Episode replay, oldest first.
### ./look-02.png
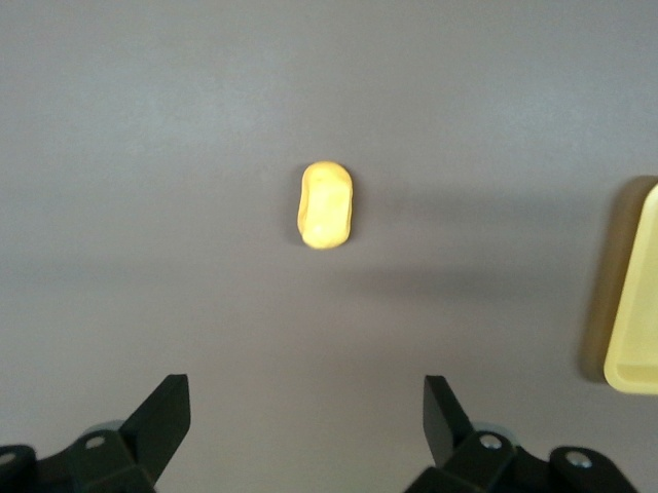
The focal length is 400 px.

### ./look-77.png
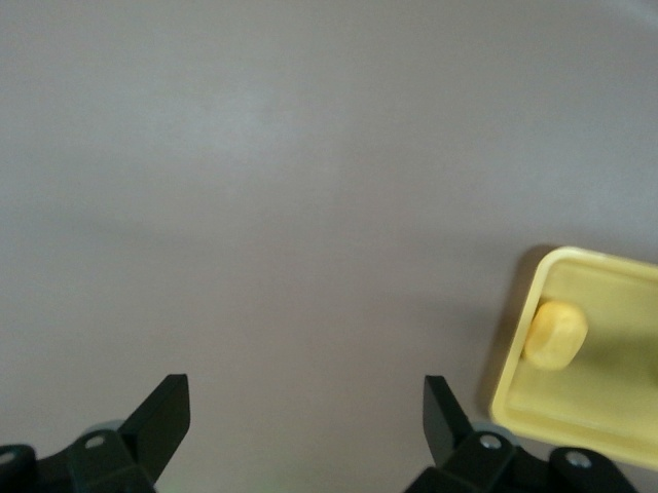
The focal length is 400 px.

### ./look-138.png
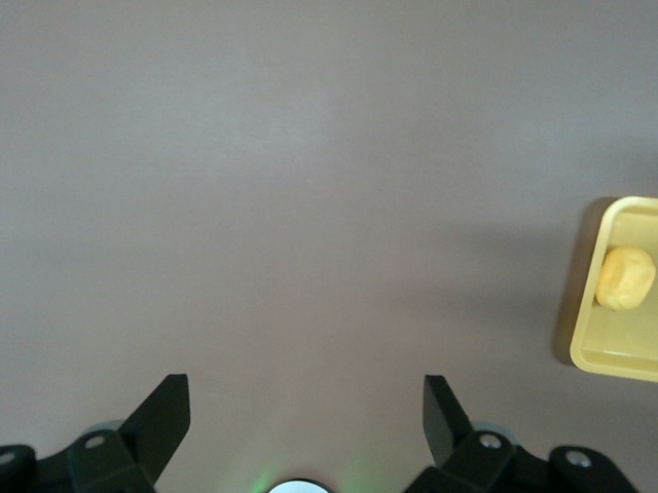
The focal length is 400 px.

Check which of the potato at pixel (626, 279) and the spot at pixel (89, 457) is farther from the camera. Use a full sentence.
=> Measured from the camera, the farther of the potato at pixel (626, 279) and the spot at pixel (89, 457) is the potato at pixel (626, 279).
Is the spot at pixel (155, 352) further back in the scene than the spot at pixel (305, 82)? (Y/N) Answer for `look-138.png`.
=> Y.
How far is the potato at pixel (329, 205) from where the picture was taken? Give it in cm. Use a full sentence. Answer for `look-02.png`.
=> The camera sees the potato at pixel (329, 205) at a depth of 40.2 cm.
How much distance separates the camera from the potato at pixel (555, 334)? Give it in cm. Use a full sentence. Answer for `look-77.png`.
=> Measured from the camera, the potato at pixel (555, 334) is 49.8 cm away.
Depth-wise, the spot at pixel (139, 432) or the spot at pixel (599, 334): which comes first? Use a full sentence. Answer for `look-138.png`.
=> When the spot at pixel (139, 432) and the spot at pixel (599, 334) are compared by distance to the camera, the closer is the spot at pixel (139, 432).
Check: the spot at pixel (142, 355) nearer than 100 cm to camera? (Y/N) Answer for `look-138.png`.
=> Y.
